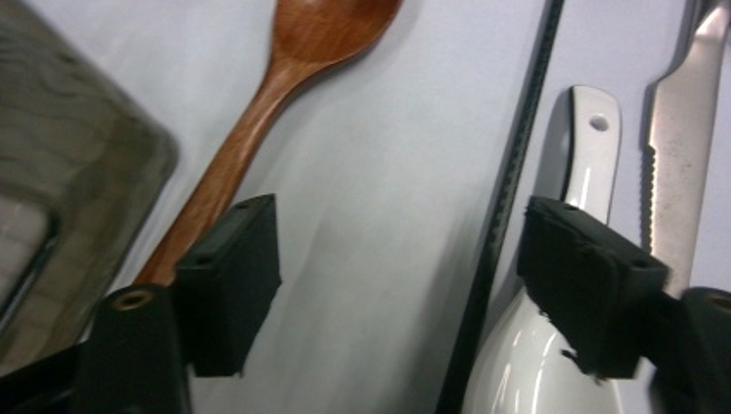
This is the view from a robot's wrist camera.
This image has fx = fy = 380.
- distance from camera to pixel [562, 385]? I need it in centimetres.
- The distance between the lens and pixel [562, 385] is 10.2 cm.
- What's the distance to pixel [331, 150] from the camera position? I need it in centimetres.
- The estimated depth of pixel [331, 150] from the camera is 12.7 cm.
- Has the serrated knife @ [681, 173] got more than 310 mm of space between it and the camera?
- no
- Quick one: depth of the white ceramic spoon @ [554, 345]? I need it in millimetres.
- Measured from the camera, the white ceramic spoon @ [554, 345] is 104 mm away.
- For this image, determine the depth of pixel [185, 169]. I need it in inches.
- Seen from the camera, pixel [185, 169] lies at a depth of 4.9 in.
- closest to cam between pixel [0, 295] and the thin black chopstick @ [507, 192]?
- Comparing pixel [0, 295] with the thin black chopstick @ [507, 192], the nearer to the camera is pixel [0, 295].
